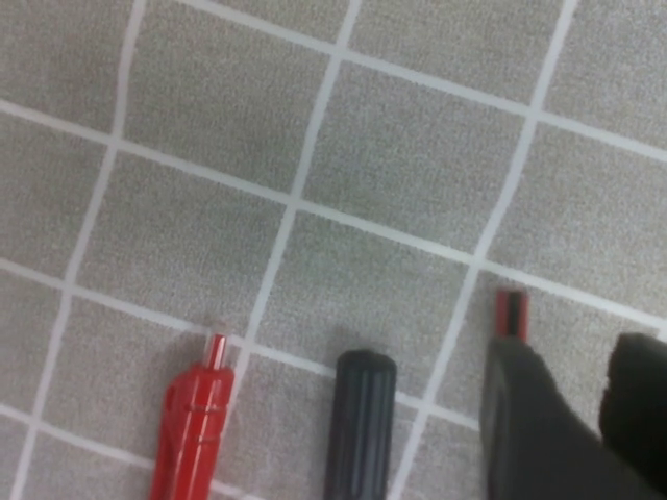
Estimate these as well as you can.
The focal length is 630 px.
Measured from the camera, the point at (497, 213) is 16 centimetres away.
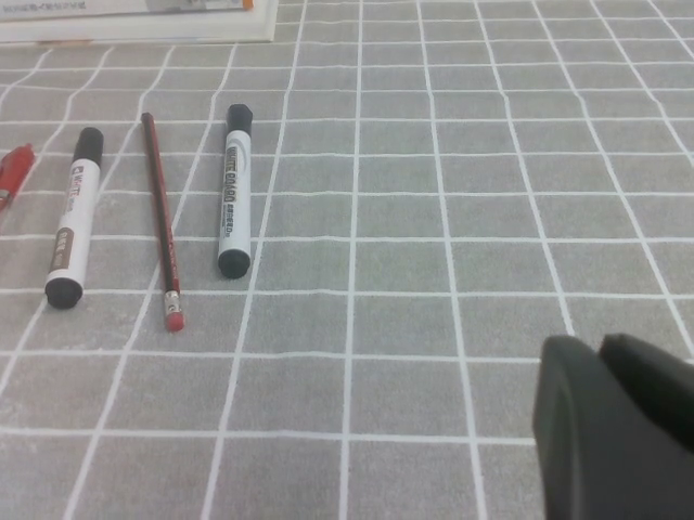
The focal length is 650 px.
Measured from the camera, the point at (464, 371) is 27 centimetres away.
